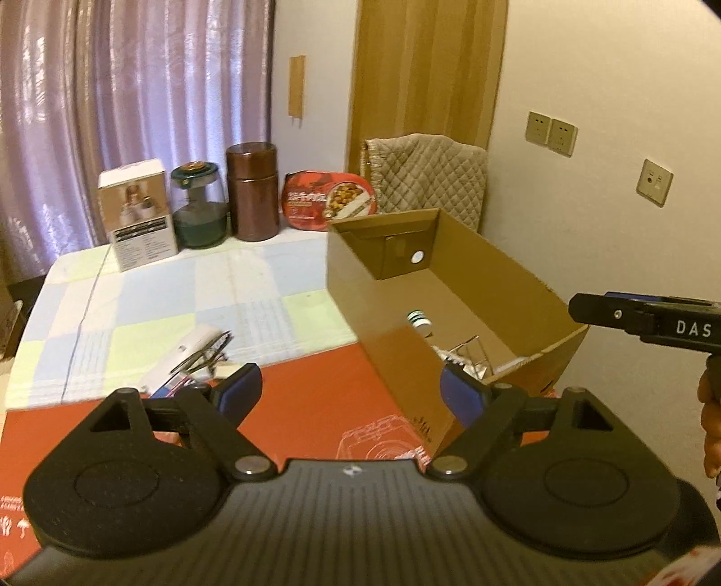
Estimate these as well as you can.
Between the brown canister near (253, 189) and the open cardboard box near (352, 275), the one that lies farther from the camera is the brown canister.
Of the red food tray near (329, 199) and pixel (494, 549), the shallower in depth is pixel (494, 549).
Behind the checked tablecloth near (180, 293), at a greater camera distance, sits pixel (590, 139), by 11.8 cm.
The camera sees the white carton near (135, 212) at a depth of 52.8 cm.
By my estimate, pixel (91, 339) is 41.9 cm from the camera.
